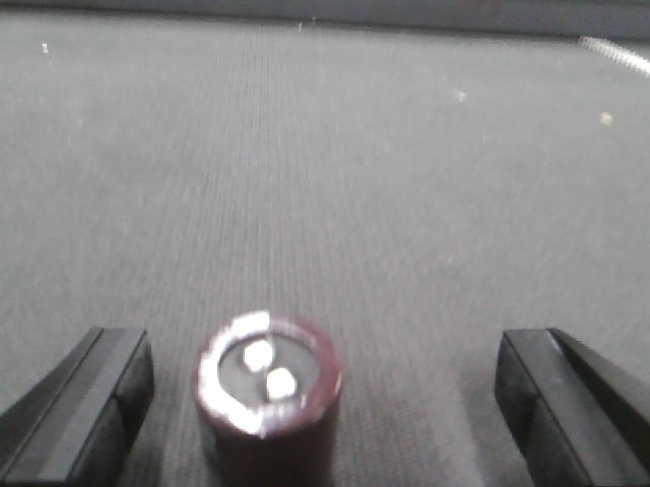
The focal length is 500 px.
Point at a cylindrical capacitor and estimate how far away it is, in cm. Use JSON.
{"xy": [267, 380], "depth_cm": 9.5}
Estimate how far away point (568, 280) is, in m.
0.200
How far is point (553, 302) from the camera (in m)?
0.188
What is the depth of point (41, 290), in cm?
16.8
